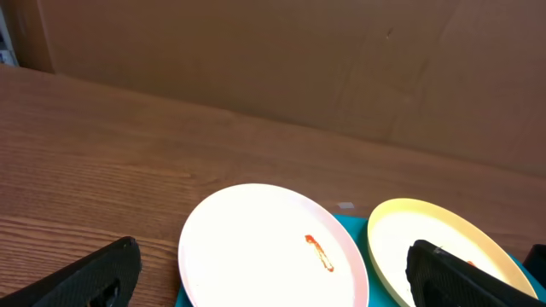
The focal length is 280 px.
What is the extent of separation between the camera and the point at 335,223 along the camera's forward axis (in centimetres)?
32.1

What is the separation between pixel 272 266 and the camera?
0.901 feet

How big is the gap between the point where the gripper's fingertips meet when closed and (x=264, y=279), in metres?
0.187

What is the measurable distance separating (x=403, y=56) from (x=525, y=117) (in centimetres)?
33.5

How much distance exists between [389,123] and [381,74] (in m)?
0.119

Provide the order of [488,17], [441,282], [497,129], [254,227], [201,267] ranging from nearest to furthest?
[441,282] → [201,267] → [254,227] → [488,17] → [497,129]

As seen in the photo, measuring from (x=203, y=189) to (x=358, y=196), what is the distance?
239mm

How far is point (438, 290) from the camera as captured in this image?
3.12 inches

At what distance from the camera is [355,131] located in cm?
64.1

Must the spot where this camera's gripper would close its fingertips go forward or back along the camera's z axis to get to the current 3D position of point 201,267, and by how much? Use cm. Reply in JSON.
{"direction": "forward", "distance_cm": 14.9}

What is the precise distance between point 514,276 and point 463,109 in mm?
403

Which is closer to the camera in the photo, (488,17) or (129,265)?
(129,265)

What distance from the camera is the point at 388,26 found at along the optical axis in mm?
515

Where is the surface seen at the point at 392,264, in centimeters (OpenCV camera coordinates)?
(13.3, 12.5, 31.1)

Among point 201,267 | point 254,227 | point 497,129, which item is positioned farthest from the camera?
point 497,129

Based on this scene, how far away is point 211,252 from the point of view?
260 mm

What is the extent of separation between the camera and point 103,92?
1.804 ft

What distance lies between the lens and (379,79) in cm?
57.2

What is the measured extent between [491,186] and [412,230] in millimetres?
357

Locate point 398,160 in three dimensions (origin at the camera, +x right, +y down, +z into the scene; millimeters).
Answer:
(264, 13, 587)

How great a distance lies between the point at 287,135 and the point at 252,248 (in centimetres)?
32.3

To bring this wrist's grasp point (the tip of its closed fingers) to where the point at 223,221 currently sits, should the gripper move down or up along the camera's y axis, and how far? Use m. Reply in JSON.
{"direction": "down", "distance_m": 0.037}

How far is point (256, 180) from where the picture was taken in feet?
1.358

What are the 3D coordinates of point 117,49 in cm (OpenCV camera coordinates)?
(-32.7, -21.9, 57.1)

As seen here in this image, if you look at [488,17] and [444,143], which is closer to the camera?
[488,17]

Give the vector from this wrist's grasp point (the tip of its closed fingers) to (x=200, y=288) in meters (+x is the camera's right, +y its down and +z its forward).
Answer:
(-0.060, 0.077, 0.132)

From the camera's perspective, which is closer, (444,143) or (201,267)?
(201,267)
